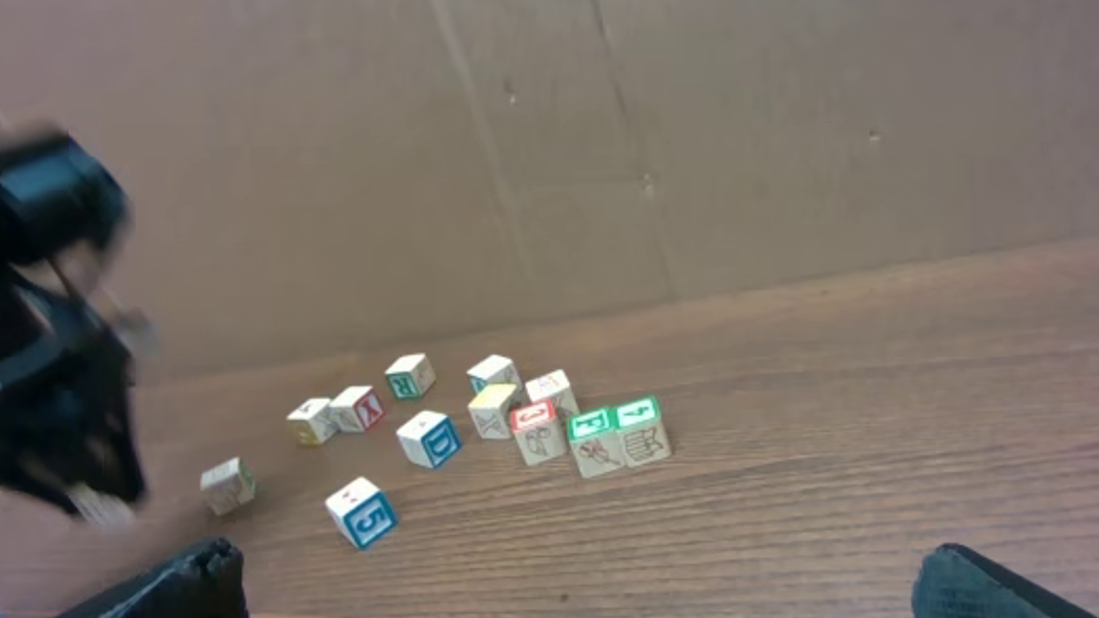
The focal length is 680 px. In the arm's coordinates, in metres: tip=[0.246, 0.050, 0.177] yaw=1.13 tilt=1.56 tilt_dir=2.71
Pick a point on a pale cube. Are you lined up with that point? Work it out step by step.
Pale cube: at (534, 424)
Spot straight below the gripper: below the image
Offset right in the image: about -0.095 m
Offset up in the image: about 0.320 m
Image right, in the arm's axes = (cos(yaw), sin(yaw)) = (cos(1.13), sin(1.13)) = (0.427, 0.904)
Image up, in the arm's axes = (-sin(yaw), cos(yaw)) = (-0.904, 0.427)
Move = offset right * image right + offset up * image up = -0.095 * (0.427, 0.904) + 0.320 * (-0.904, 0.427) = (-0.330, 0.051) m
Target = tip + move = (0.246, 0.050) + (-0.330, 0.051) = (-0.084, 0.101) m
Length of the move = sqrt((-0.330)^2 + 0.051^2) = 0.334 m
Lined up (within 0.02 m)? 0.334 >= 0.02, so no
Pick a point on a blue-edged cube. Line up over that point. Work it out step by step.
Blue-edged cube: at (359, 508)
Spot straight below the gripper: below the image
Offset right in the image: about -0.213 m
Offset up in the image: about 0.276 m
Image right, in the arm's axes = (cos(yaw), sin(yaw)) = (cos(1.13), sin(1.13)) = (0.427, 0.904)
Image up, in the arm's axes = (-sin(yaw), cos(yaw)) = (-0.904, 0.427)
Move = offset right * image right + offset up * image up = -0.213 * (0.427, 0.904) + 0.276 * (-0.904, 0.427) = (-0.340, -0.075) m
Target = tip + move = (0.246, 0.050) + (-0.340, -0.075) = (-0.094, -0.025) m
Length of the move = sqrt((-0.340)^2 + (-0.075)^2) = 0.348 m
Already lined up (within 0.02 m)? 0.348 >= 0.02, so no
